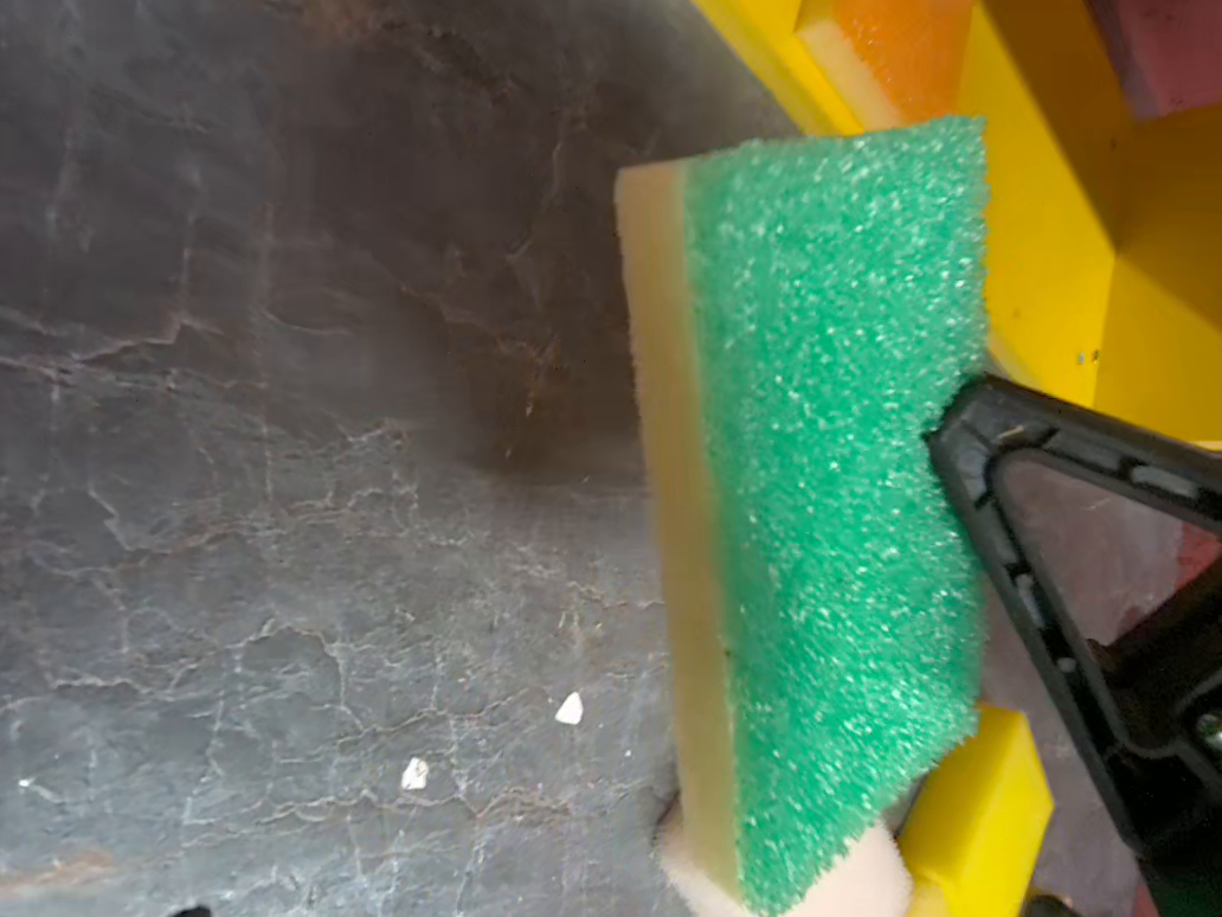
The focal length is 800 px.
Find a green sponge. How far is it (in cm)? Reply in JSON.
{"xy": [804, 251], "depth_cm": 11.5}
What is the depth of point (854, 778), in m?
0.145
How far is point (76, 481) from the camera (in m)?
0.145
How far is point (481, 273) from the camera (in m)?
0.200
